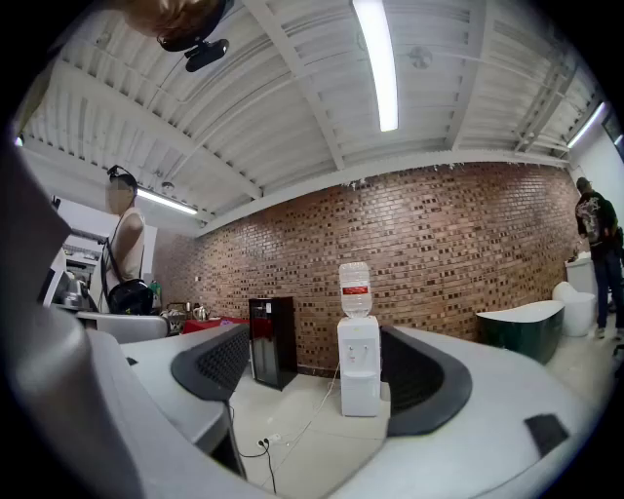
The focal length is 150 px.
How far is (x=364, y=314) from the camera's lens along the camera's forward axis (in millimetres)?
1049

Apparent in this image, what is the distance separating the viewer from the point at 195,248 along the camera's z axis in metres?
3.062

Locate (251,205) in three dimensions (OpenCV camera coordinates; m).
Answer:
(-1.150, -0.849, 2.502)

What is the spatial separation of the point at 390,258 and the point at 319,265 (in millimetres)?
844

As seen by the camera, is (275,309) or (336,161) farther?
(336,161)

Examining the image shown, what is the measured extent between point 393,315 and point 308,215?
1629mm

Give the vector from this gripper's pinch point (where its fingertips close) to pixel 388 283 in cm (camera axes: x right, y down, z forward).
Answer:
(82.4, 29.4, 138.4)

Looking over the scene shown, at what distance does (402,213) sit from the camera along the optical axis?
5.103 ft

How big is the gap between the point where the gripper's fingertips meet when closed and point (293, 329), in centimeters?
190.9

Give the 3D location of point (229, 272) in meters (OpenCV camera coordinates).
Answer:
(-1.508, 0.375, 2.407)

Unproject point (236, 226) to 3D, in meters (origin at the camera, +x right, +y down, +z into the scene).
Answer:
(-1.458, -0.469, 2.558)

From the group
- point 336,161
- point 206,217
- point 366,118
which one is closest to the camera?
point 366,118

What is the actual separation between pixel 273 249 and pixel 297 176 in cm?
125.8

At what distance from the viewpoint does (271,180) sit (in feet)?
7.689

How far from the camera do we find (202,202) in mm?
2554

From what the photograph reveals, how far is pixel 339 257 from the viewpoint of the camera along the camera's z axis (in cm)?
174.6

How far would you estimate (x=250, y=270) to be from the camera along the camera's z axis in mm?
2226

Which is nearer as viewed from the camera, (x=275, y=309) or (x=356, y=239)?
(x=275, y=309)

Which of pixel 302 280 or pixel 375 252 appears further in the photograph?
pixel 302 280

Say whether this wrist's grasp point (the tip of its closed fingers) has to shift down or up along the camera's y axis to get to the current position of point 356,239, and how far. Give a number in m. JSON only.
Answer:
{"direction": "up", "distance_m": 0.199}

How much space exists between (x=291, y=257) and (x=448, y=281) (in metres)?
1.923

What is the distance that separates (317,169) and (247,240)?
1.647m

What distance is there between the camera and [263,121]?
4.263 feet

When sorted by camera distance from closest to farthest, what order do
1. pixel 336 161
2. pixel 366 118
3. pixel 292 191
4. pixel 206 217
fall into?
pixel 366 118
pixel 336 161
pixel 292 191
pixel 206 217

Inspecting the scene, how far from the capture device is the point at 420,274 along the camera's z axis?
54.13 inches

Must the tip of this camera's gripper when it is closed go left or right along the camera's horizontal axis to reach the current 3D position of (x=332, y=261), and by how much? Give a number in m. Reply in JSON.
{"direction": "right", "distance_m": 0.238}

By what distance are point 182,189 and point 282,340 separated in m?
3.022
